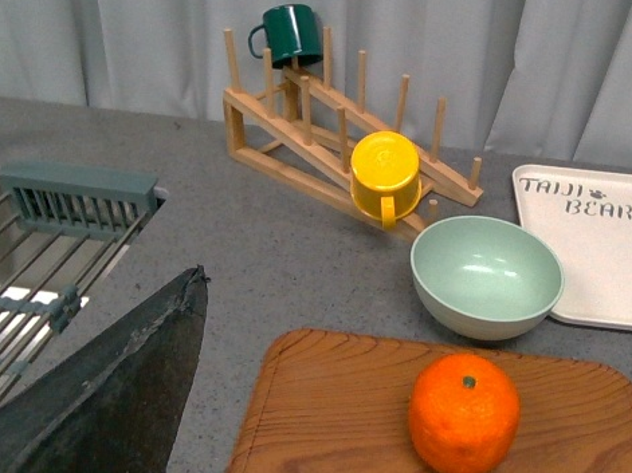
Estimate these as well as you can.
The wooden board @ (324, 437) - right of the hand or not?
no
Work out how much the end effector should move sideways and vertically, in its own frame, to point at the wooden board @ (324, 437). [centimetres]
left 4.7 cm, down 27.7 cm
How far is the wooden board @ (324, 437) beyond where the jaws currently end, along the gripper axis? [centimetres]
16.4 cm
